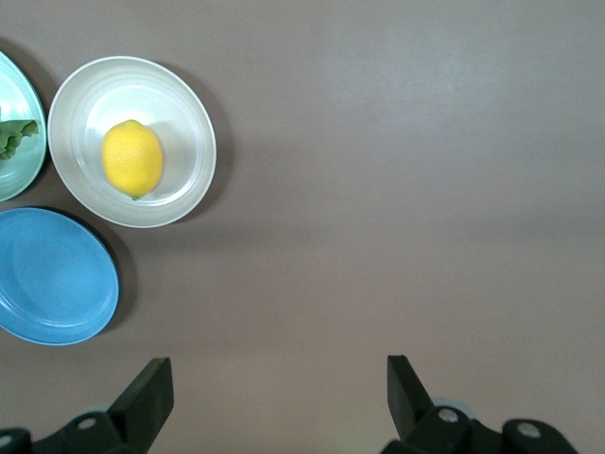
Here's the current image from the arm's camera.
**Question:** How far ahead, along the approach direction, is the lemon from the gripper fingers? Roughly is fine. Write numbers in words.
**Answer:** Twenty-five centimetres

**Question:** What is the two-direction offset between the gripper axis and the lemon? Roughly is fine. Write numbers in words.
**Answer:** Eighteen centimetres to the left and twelve centimetres up

